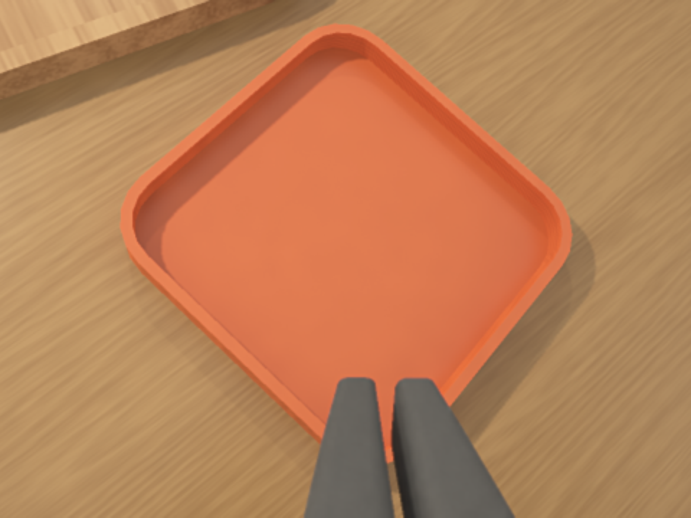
Input: Which is the more distant of point (242, 193) and point (644, 107)?
Output: Point (644, 107).
Input: Measure how far the tray at (346, 229) and point (72, 373) are from each other. [cm]
Output: 9.7 centimeters.
Input: Depth estimate for the tray at (346, 229), please. [cm]
Output: 21.8 centimeters.
Input: Let me know the depth of point (72, 373). [cm]
Output: 18.9 centimeters.
Input: Please tell me the depth of point (218, 438) as seen from the camera. [cm]
Output: 19.3 centimeters.
